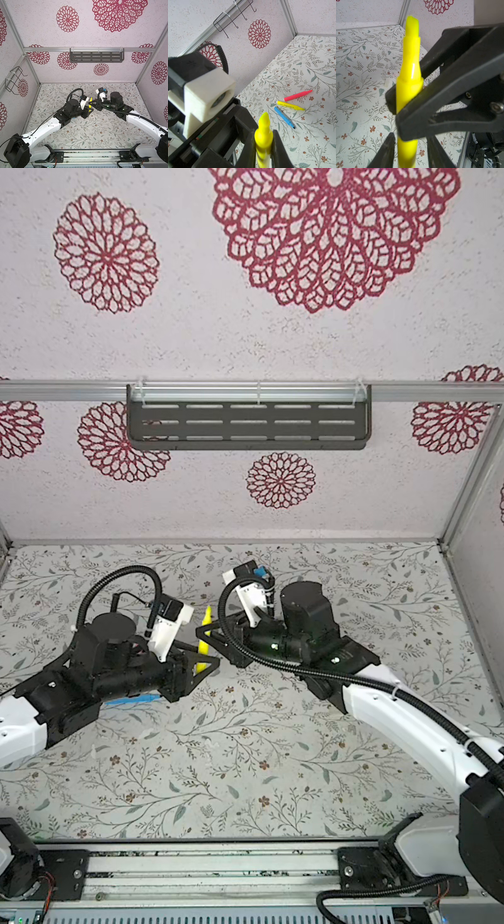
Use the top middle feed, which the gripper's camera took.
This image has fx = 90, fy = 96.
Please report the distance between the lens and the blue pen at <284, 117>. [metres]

0.355 metres.

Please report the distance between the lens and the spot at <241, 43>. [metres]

0.627 metres.

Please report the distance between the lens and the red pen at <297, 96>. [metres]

0.369 metres.

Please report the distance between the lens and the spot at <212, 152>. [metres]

0.102 metres.

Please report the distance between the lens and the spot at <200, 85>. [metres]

0.072 metres.

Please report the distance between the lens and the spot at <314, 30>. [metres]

0.542 metres.

